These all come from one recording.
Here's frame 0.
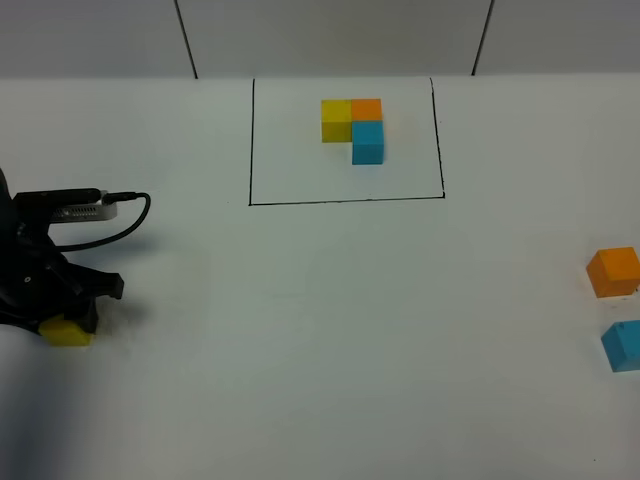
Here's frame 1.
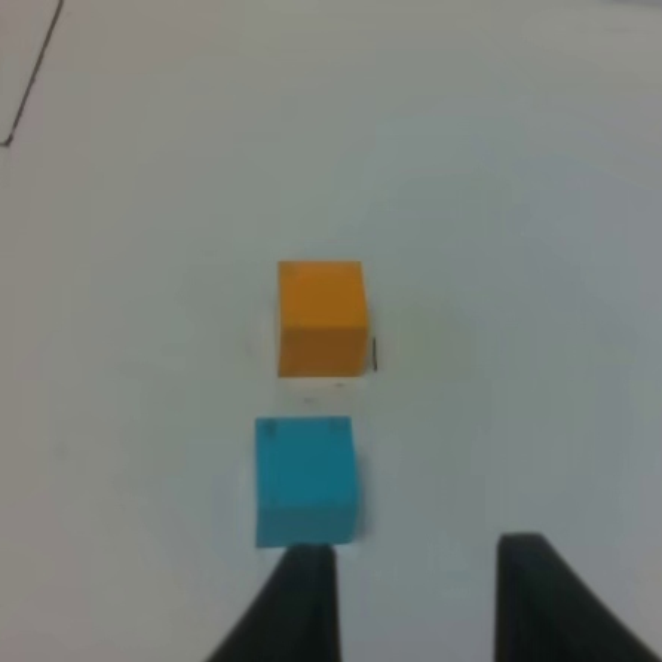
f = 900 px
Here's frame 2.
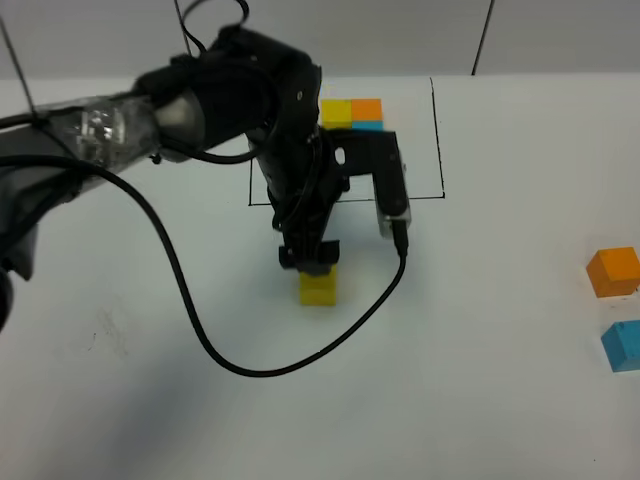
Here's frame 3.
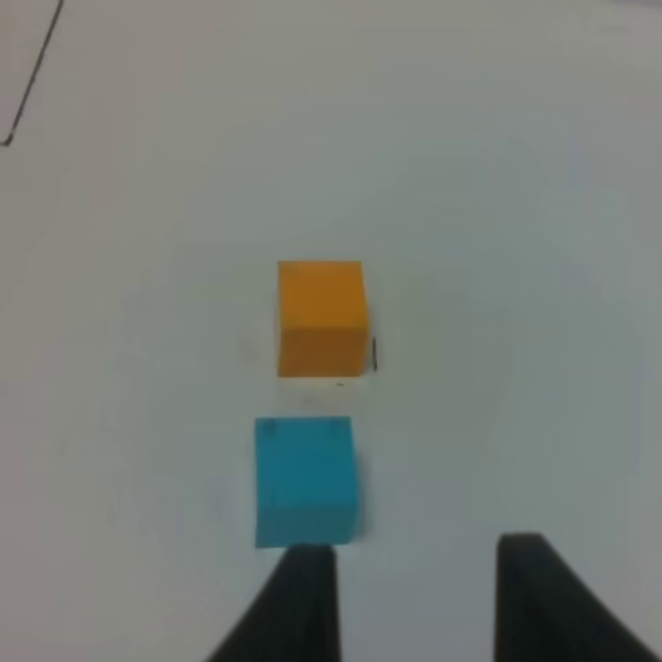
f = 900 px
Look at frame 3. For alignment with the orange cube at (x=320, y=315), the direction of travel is left.
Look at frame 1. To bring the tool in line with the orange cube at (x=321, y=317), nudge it left.
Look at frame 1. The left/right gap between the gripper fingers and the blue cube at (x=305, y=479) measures 1.0 inches left.
